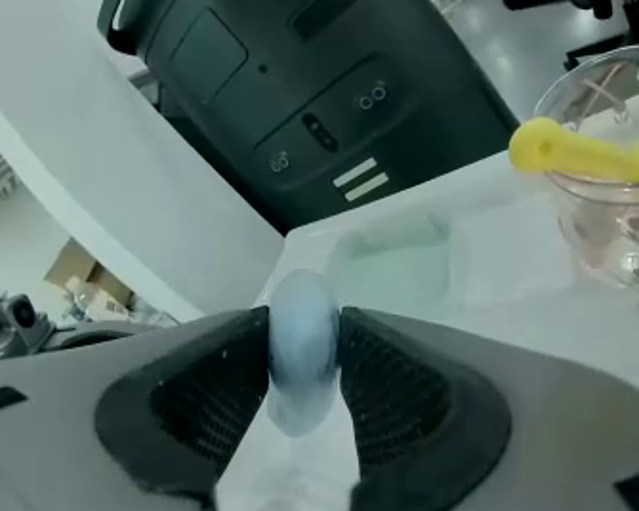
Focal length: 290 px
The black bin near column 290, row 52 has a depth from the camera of 38.2 cm.
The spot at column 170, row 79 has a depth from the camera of 47.4 cm.
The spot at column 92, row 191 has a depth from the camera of 37.8 cm.
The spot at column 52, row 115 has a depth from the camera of 32.7 cm.
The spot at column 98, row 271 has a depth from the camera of 127.1 cm.
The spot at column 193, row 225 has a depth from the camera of 49.9 cm.
